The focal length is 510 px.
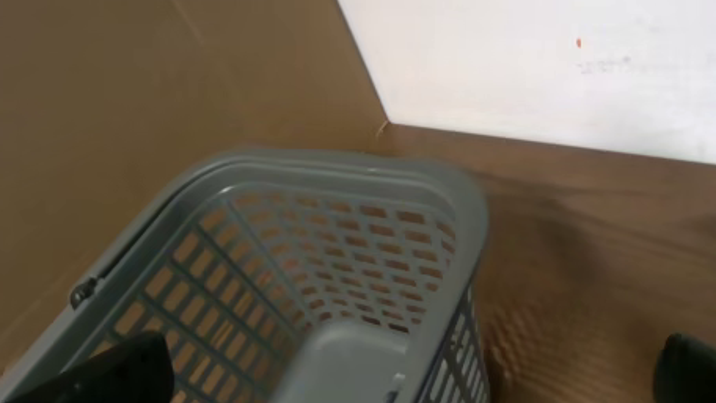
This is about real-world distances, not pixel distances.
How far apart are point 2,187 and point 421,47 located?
512 millimetres

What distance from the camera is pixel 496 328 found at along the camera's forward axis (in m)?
0.559

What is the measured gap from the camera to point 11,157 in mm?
476

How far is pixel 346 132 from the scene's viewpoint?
0.807 meters

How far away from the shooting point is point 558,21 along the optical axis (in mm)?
566

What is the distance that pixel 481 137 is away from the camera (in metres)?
0.780

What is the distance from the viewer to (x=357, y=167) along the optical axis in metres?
0.388

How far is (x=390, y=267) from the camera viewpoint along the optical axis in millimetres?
460

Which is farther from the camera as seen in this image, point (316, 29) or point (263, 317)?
point (316, 29)

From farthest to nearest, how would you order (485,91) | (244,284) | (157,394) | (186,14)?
1. (485,91)
2. (186,14)
3. (244,284)
4. (157,394)

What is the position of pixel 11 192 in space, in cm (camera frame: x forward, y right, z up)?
(48.2, -30.6, 0.9)

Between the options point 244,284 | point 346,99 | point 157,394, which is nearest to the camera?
point 157,394

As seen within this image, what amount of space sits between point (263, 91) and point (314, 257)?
0.263 meters

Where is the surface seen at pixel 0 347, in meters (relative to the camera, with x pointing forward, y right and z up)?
(0.504, -0.326, -0.133)

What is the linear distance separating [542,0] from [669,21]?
0.138 metres

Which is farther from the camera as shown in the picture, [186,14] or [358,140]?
[358,140]

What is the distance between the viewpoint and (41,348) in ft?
1.248

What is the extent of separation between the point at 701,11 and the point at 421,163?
14.06 inches

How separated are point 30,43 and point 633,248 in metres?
0.637

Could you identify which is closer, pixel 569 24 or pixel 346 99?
pixel 569 24

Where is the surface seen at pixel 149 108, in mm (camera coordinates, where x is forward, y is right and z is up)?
(562, -220, 99)

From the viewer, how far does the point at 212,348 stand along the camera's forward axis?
500 mm

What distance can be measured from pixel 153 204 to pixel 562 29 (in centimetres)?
47.7
